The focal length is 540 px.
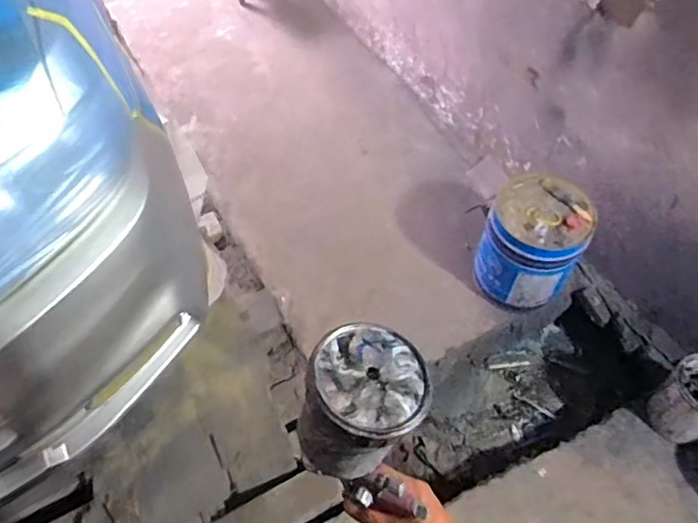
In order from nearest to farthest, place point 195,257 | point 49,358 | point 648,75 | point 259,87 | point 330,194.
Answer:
point 49,358 < point 195,257 < point 648,75 < point 330,194 < point 259,87

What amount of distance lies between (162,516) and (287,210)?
3.561 feet

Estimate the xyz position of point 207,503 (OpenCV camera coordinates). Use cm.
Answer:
(-37.7, 64.4, 142.8)

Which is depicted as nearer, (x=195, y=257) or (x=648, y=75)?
(x=195, y=257)

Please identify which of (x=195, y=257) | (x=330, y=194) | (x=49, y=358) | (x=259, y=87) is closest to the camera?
(x=49, y=358)

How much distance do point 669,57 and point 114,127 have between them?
4.094ft

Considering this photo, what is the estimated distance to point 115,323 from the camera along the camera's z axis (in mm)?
1035

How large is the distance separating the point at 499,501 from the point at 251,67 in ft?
6.68

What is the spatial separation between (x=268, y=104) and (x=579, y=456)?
5.898 feet

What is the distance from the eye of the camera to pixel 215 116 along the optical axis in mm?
2331

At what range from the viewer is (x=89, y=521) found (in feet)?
4.63

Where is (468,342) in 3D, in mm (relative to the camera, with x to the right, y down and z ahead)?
(387, 263, 1781)

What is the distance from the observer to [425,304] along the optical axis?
184.1 centimetres

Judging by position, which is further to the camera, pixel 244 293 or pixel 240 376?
pixel 244 293

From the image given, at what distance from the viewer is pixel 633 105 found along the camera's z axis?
1.45 metres

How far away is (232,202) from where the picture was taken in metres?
2.07

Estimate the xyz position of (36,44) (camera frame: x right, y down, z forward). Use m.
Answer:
(-0.433, -0.301, 0.731)

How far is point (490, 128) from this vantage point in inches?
80.40

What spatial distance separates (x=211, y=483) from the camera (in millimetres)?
1451

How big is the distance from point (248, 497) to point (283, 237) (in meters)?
0.87

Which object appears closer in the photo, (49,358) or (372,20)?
(49,358)

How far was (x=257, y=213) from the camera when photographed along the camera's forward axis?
2.02 m

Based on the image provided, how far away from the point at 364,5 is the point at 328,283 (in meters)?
1.44
